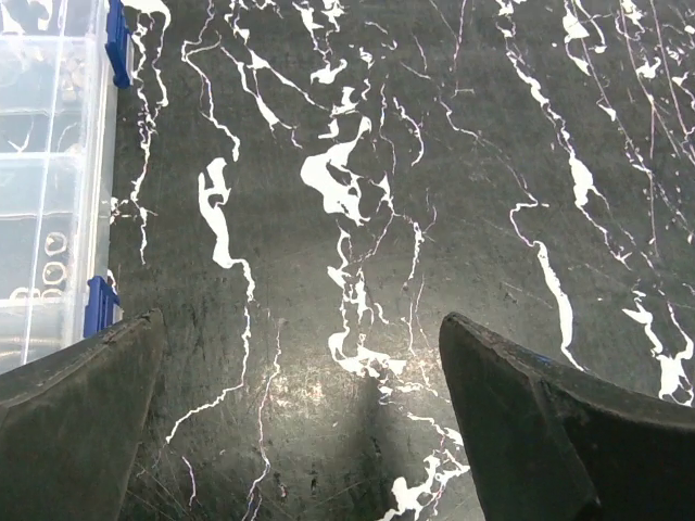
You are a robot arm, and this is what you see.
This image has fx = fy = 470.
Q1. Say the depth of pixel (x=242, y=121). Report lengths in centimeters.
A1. 21.6 cm

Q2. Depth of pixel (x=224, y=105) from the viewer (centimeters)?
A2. 21.8 cm

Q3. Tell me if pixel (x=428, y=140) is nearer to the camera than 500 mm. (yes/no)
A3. Yes

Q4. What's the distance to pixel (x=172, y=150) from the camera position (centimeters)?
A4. 20.3 cm

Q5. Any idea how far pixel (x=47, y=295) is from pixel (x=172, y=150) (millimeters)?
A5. 95 mm

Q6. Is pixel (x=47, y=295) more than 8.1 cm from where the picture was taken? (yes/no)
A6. Yes

